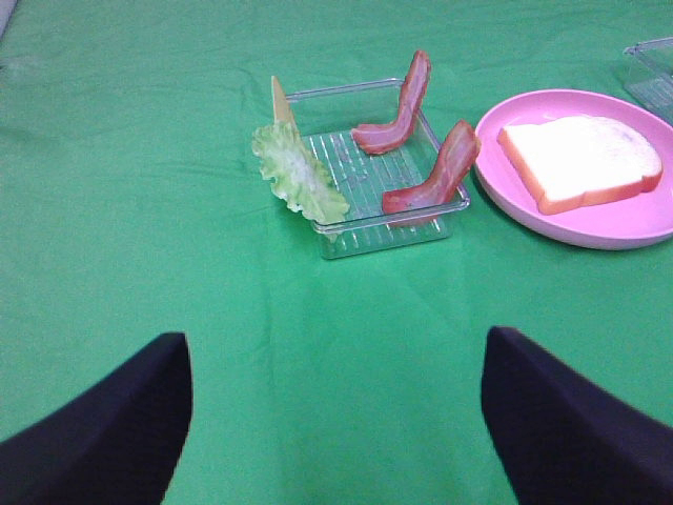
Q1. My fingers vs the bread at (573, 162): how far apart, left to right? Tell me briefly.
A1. 230 mm right.

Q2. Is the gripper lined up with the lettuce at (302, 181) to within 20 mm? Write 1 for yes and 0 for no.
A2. 0

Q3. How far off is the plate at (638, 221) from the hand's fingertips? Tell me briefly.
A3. My estimate: 448 mm.

